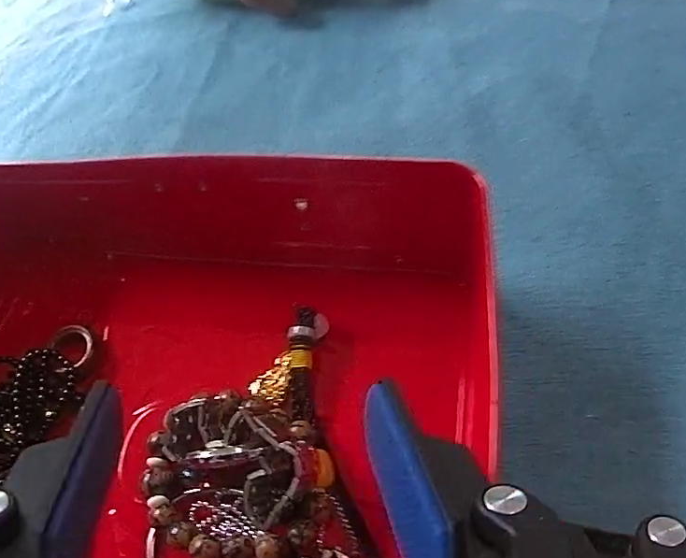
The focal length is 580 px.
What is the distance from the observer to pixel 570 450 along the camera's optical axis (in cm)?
20.5

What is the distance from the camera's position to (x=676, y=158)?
284mm

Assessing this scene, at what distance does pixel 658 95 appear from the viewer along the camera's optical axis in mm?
314

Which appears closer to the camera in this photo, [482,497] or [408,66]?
[482,497]

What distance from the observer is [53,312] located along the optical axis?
0.851ft

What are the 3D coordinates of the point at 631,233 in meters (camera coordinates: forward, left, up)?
(0.258, -0.144, 0.020)

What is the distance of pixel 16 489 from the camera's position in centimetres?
7.4

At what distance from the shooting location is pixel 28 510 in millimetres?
70

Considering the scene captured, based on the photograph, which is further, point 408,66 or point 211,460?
point 408,66

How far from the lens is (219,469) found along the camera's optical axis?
0.193 metres

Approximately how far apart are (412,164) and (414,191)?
0.51 inches

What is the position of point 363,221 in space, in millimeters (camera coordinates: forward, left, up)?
(231, -8, 23)

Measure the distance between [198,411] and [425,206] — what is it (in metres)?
0.116

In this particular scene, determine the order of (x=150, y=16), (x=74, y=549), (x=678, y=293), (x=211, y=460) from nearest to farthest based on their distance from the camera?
(x=74, y=549)
(x=211, y=460)
(x=678, y=293)
(x=150, y=16)

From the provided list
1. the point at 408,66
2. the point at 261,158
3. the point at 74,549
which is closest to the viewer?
the point at 74,549

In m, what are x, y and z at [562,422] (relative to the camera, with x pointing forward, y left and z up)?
(0.212, -0.088, -0.057)

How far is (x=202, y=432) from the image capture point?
0.658 feet

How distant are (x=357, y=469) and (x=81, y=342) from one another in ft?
0.455

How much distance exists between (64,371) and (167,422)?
0.196 feet

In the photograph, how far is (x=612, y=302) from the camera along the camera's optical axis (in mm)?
239

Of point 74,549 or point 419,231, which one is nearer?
point 74,549

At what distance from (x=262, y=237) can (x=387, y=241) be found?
5.5cm

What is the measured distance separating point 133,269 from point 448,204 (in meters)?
0.155
